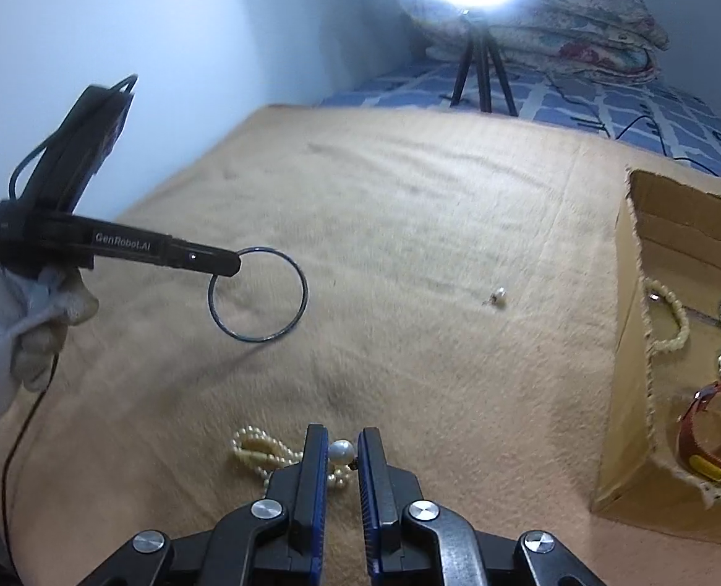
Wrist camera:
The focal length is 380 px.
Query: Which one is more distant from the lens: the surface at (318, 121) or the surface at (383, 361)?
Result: surface at (318, 121)
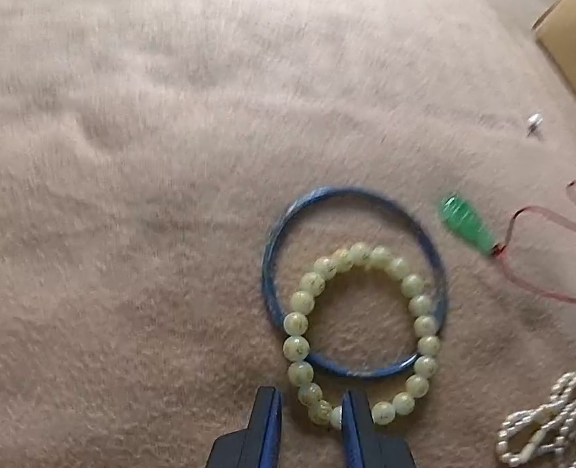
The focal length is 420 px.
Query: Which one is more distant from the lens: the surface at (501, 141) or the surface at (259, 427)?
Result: surface at (501, 141)
